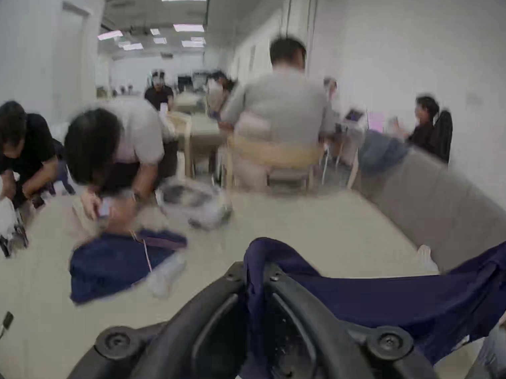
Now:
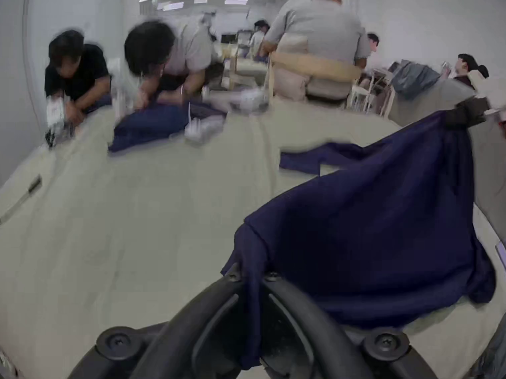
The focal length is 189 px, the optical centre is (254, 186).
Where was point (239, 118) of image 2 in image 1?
[199, 239]
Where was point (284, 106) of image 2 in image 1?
[246, 206]
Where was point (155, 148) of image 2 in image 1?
[120, 300]
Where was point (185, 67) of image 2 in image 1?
[135, 156]
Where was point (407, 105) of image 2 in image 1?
[374, 178]
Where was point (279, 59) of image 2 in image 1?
[240, 146]
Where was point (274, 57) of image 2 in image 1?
[233, 142]
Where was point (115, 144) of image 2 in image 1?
[75, 290]
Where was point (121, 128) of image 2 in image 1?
[78, 268]
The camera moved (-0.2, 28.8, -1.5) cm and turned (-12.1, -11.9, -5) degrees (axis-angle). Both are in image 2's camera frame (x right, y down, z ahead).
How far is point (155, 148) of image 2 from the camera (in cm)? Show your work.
Match in image 1: (120, 300)
Lens distortion: too large to triangulate
Estimated depth ≈ 48.6 cm
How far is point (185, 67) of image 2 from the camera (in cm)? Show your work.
Match in image 1: (135, 156)
Lens distortion: too large to triangulate
Estimated depth ≈ 79.2 cm
